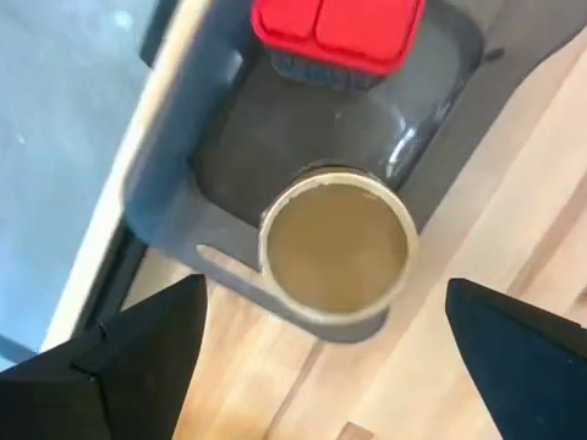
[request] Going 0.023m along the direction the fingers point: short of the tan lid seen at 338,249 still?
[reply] Yep
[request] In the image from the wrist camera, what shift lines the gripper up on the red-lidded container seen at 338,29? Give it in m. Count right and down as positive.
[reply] +0.008, -0.074
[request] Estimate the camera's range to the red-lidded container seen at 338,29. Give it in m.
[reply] 0.157
